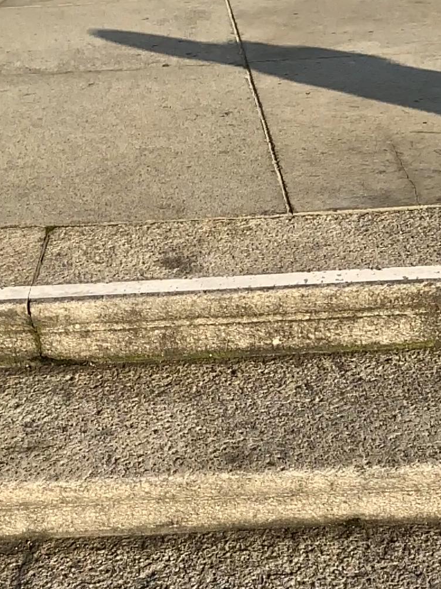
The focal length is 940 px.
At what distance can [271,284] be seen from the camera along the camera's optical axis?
157cm

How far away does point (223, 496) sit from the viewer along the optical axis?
137 centimetres

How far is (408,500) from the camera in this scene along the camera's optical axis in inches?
53.7

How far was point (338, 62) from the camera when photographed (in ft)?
10.1

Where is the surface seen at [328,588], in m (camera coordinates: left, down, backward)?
(-0.16, 0.42, -1.31)

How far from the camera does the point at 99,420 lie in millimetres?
1472

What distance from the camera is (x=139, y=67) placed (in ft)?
10.3

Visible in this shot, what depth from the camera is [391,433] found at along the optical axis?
141cm

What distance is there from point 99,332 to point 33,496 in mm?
338

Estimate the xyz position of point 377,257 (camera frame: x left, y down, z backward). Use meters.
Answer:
(-0.28, -0.06, -1.67)

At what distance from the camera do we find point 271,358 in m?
1.63

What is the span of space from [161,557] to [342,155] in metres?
1.15

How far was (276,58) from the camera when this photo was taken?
10.4 ft

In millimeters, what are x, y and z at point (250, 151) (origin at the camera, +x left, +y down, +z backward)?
(-69, -335, -2265)
